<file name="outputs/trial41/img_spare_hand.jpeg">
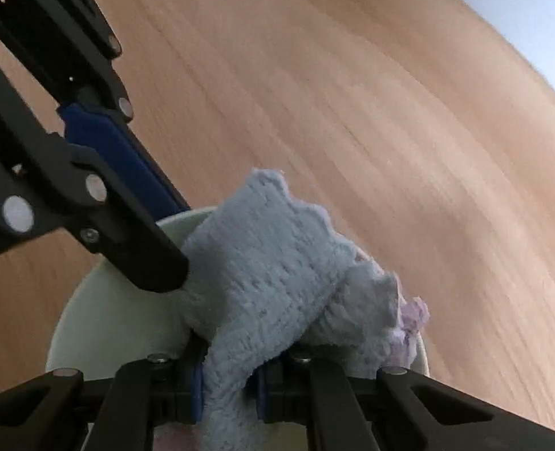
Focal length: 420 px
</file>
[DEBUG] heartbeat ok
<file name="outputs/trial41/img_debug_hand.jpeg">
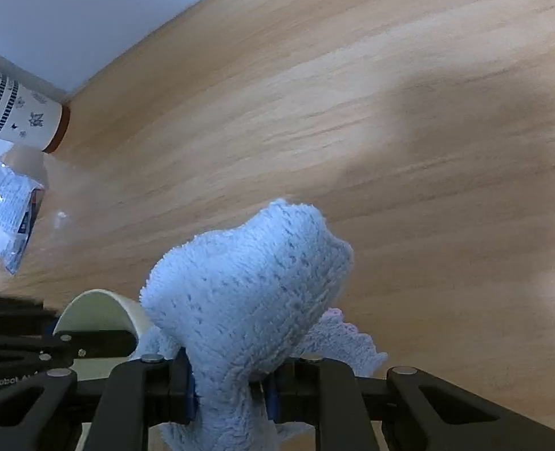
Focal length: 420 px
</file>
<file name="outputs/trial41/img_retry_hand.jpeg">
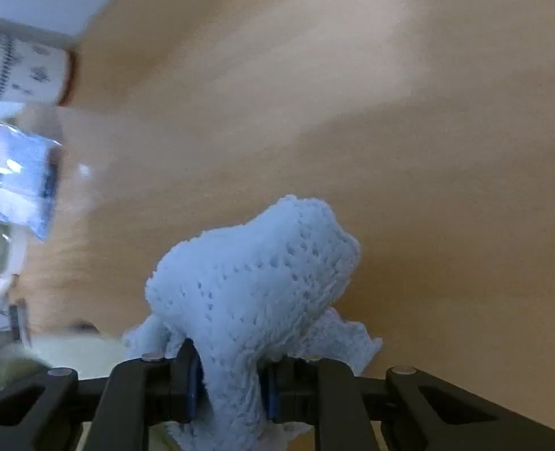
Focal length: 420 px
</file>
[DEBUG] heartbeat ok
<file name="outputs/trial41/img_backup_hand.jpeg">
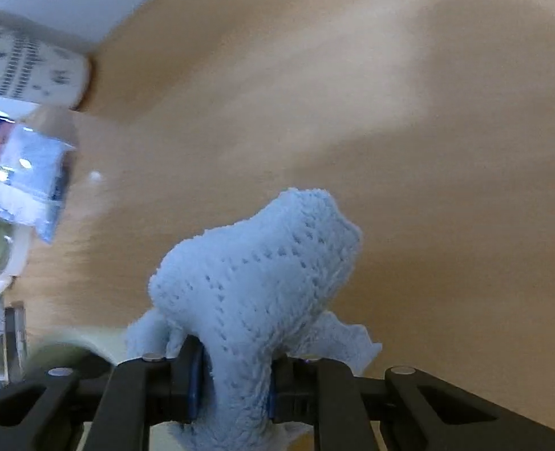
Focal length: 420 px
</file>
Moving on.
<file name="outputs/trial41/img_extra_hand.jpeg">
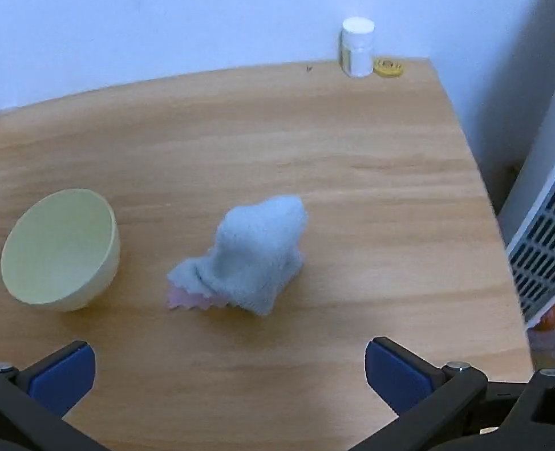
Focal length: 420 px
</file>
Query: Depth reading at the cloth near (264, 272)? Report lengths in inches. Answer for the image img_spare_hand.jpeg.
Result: approx. 4.1in
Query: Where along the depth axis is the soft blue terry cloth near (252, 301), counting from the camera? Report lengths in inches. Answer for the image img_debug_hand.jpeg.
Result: approx. 3.9in
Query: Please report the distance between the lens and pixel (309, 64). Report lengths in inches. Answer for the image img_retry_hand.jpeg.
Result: approx. 7.6in
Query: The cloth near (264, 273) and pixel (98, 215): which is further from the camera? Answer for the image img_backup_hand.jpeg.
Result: pixel (98, 215)
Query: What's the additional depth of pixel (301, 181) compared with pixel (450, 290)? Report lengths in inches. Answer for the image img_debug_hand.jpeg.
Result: approx. 2.4in
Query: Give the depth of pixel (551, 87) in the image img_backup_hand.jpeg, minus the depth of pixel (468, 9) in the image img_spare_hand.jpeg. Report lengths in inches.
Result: -5.0in
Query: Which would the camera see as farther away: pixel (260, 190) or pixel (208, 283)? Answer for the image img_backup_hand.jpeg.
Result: pixel (260, 190)
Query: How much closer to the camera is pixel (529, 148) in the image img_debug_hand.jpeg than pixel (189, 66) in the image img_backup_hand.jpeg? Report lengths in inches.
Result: 5.2in
